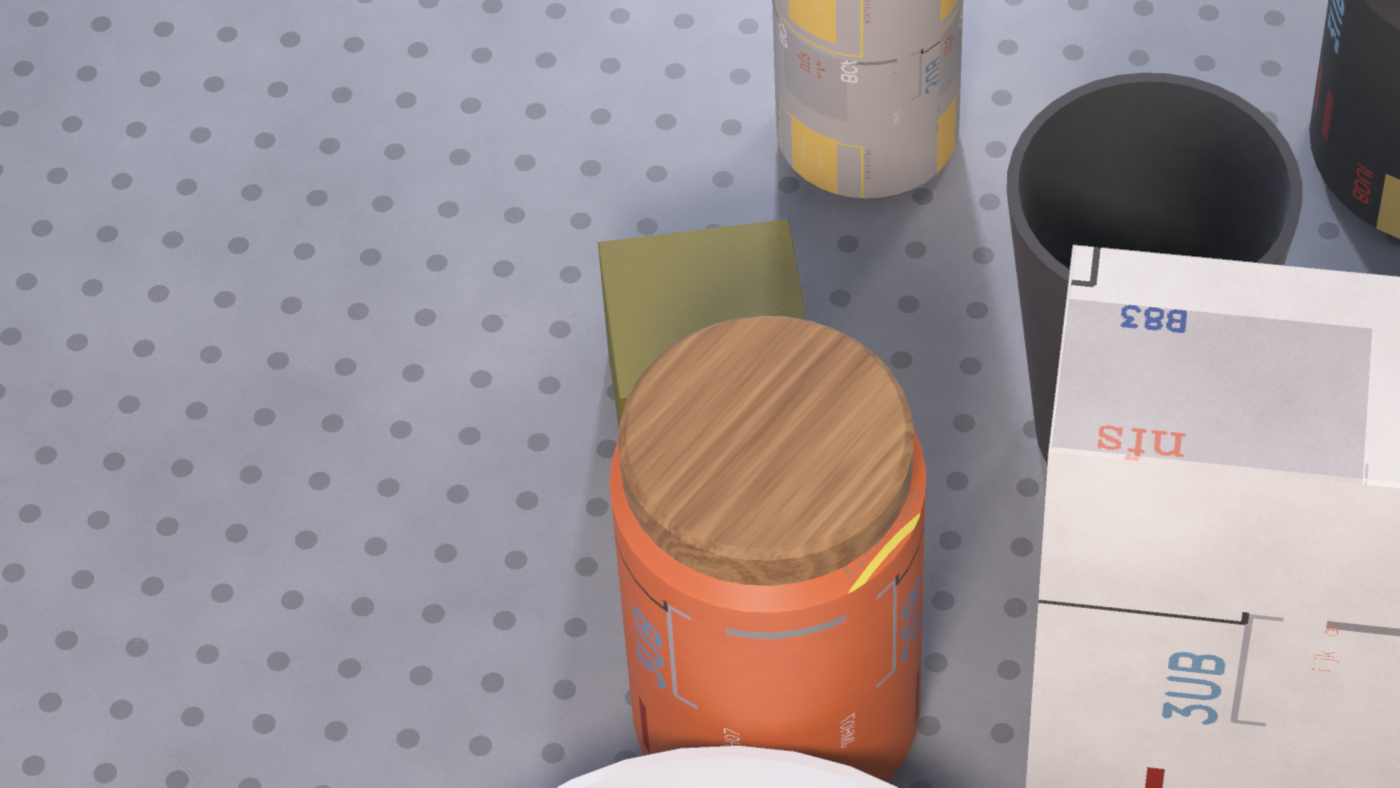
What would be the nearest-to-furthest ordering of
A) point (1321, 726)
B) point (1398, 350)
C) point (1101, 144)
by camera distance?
point (1398, 350) → point (1321, 726) → point (1101, 144)

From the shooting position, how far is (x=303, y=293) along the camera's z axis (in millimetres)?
1106

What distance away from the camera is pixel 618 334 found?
3.377 feet

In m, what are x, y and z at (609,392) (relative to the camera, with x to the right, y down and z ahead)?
(-0.025, 0.000, 1.082)

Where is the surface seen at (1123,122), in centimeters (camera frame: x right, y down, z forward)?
(11.0, -7.1, 101.0)

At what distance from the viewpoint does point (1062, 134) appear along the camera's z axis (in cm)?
100.4

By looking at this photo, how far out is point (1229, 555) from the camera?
852 mm

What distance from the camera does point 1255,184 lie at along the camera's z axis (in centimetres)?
100.4

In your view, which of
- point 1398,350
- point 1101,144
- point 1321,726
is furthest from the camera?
point 1101,144

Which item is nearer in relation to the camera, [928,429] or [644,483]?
[644,483]

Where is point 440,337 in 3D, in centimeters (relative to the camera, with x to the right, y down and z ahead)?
(-7.3, -1.6, 109.5)

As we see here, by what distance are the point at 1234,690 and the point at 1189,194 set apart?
17.7 cm

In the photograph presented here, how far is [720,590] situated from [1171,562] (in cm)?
11.2

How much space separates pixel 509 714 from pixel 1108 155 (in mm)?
215

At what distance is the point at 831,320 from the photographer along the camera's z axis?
109.4 cm

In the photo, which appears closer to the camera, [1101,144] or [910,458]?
[910,458]

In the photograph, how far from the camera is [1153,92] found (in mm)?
1003

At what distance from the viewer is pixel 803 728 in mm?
955

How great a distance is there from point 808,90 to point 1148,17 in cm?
12.8

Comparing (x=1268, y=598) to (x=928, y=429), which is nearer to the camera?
(x=1268, y=598)

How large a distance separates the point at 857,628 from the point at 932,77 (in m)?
0.210

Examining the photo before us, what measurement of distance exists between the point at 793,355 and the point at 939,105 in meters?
0.185

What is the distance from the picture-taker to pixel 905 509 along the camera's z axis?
0.920 m
